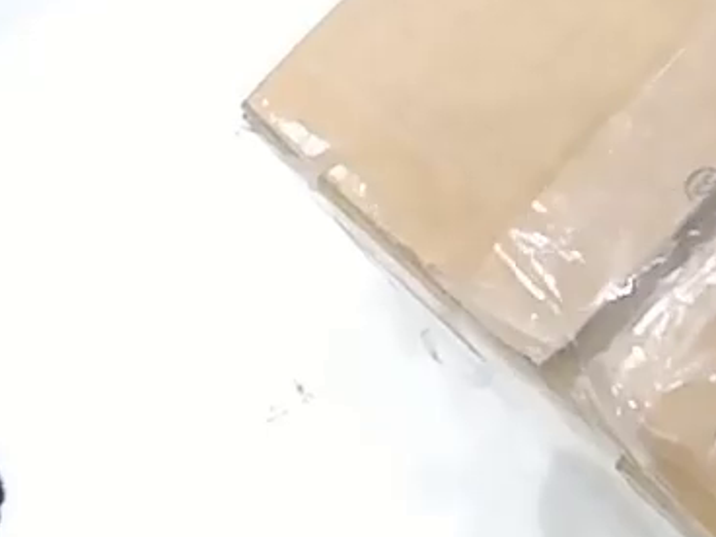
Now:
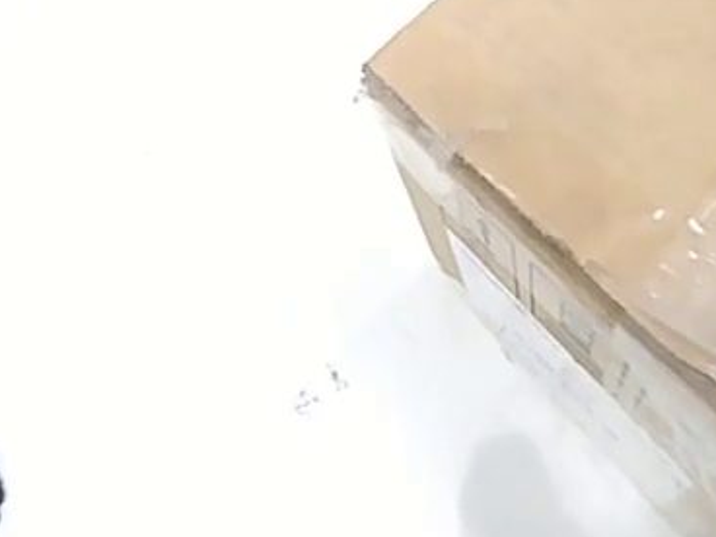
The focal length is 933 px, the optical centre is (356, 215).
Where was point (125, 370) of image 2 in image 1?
[110, 400]
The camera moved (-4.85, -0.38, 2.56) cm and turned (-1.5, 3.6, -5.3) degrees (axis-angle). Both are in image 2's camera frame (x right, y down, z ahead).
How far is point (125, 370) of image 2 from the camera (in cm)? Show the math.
Match in image 1: (110, 400)
Lens distortion: small
Without the rotation = (110, 400) rotated by (1.5, -3.6, 5.3) degrees = (32, 352)
Shift in x = 32 - 125 = -93 px
Pixels from centre = 32 - 356 = -324 px
Depth = (focal length * move right - pixels from centre * move ahead) / shift = (933 * (-4.85) - (-324) * 2.56) / (-93) = (-4525.05 - (-829.44)) / (-93) = -3695.61 / (-93) = 39.7 cm
